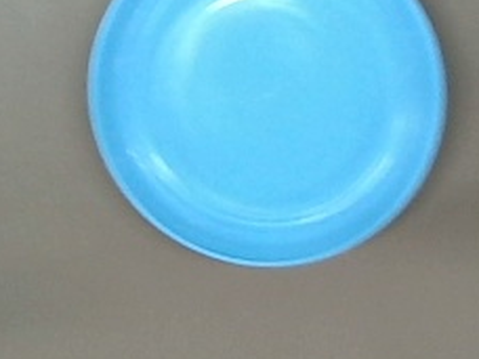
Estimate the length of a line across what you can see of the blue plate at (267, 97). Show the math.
Actual size: about 20.0 cm
Opposite edges: (89, 92), (444, 92)
Size in pixels = 444 - 89 = 355 px
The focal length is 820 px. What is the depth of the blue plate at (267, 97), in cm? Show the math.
Distance from the camera = focal length * actual size / size in pixels = 820 * 20.0 / 355 = 46.2 cm
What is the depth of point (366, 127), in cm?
46.4
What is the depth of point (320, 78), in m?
0.462
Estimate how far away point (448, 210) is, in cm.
48.1
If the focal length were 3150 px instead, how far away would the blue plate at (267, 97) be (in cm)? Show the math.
Distance from the camera = focal length * actual size / size in pixels = 3150 * 20.0 / 355 = 177.5 cm
